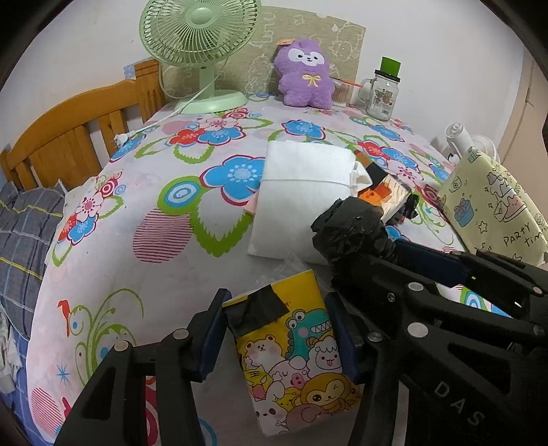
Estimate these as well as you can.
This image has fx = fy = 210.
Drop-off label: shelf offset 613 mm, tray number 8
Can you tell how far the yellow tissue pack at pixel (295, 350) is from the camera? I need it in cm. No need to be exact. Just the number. 8
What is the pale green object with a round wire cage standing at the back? An electric fan
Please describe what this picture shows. A black gripper reaches over a table with a floral covering, on which there are a yellow packet with cartoon animals, a white package, a purple plush toy, a green fan and a jar with a green lid.
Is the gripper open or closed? Open, with its fingers apart
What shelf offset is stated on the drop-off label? 613 mm
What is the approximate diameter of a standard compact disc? A standard compact disc is about 12 centimetres in diameter.
